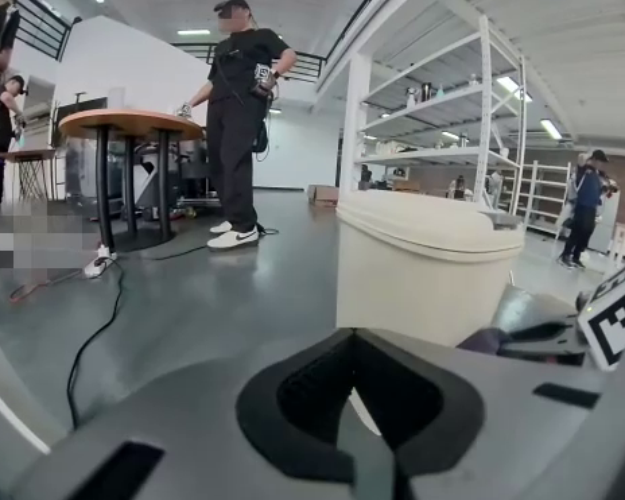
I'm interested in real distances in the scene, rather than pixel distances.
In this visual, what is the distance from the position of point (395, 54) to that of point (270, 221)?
124.72 inches

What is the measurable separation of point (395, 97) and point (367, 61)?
869 mm

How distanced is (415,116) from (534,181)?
15.763ft

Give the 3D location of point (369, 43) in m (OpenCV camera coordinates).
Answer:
(0.626, -2.661, 1.776)

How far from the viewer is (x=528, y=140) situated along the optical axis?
2.924 meters

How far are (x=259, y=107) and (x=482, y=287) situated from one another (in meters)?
1.397

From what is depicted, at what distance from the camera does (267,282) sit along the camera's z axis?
0.885 meters

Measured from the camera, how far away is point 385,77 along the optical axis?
259.0cm

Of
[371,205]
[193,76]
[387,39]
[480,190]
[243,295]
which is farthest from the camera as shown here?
[193,76]

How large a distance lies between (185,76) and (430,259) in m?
4.249

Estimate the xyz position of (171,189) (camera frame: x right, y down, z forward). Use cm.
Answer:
(-134.0, -53.0, 171.9)

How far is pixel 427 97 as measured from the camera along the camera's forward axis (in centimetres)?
121.7

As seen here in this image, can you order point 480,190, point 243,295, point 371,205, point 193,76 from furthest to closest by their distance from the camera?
1. point 193,76
2. point 480,190
3. point 243,295
4. point 371,205

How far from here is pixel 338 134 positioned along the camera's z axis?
5465 mm

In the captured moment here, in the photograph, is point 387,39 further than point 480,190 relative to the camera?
Yes

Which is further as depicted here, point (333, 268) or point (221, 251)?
point (221, 251)

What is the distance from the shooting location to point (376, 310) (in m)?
0.257

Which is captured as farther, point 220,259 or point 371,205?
point 220,259

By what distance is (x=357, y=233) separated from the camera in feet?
0.894

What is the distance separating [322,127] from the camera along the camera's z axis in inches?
209.57

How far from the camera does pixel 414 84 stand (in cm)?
150.5

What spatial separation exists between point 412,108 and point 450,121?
516 mm

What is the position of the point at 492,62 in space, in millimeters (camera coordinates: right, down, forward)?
(1336, -1448, 785)
